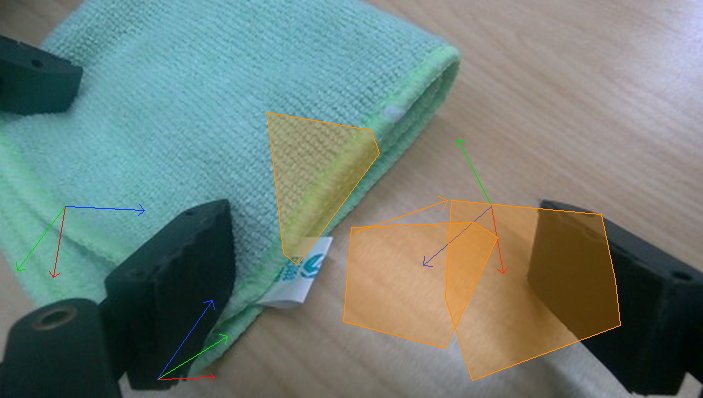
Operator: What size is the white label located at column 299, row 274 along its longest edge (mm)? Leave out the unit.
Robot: 23
